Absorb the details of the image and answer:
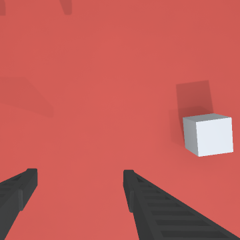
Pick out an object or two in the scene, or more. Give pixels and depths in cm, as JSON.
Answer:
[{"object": "block", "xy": [208, 134], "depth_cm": 25.6}]

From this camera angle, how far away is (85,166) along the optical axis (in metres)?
0.281

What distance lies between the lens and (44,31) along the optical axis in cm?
25.6

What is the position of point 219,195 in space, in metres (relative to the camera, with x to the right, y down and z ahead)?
(0.116, 0.089, 0.306)

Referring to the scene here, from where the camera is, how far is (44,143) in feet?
0.893

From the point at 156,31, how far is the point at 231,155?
0.164 m

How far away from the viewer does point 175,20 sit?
27.1 cm

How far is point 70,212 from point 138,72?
6.98 inches

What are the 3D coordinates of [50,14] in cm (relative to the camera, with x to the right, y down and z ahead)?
(-7.2, -10.9, 25.5)

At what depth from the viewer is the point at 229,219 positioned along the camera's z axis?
31.1 cm

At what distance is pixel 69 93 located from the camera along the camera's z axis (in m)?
0.268

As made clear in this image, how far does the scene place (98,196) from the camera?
28.8cm

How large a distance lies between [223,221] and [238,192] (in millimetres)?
39

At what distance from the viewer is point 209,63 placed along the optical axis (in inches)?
11.10
